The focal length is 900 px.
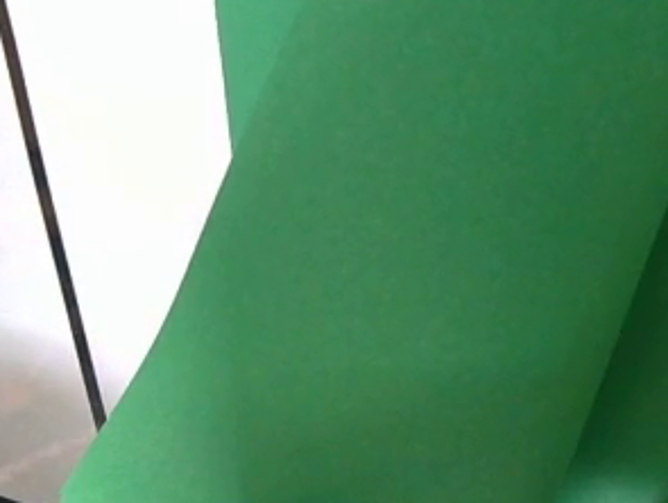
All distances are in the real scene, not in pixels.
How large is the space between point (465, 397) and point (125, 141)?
0.229ft

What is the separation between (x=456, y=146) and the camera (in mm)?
72

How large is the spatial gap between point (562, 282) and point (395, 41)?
0.024 meters

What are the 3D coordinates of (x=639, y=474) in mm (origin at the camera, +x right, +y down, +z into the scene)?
(30, 22, 85)

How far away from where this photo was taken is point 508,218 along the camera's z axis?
72 millimetres

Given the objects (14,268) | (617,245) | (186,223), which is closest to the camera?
(617,245)

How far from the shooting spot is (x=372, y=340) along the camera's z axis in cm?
7.9

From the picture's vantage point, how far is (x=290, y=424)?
0.280 feet

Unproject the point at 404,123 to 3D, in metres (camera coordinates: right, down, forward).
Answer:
(0.006, -0.010, 0.073)

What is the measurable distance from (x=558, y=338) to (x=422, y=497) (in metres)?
0.021

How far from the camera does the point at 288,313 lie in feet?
0.269

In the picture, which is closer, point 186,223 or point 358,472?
point 358,472

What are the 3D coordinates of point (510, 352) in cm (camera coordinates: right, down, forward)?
(1.5, 0.9, 7.5)

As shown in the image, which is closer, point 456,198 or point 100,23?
point 456,198

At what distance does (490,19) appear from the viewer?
0.222ft

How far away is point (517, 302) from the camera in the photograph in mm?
74

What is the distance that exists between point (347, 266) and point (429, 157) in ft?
0.041

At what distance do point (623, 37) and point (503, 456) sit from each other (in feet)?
0.124

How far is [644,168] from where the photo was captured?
0.068m

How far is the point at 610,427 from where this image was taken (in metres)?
0.086

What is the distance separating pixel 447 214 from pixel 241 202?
0.019m

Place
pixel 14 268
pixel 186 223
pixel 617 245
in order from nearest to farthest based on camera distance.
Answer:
pixel 617 245 < pixel 186 223 < pixel 14 268
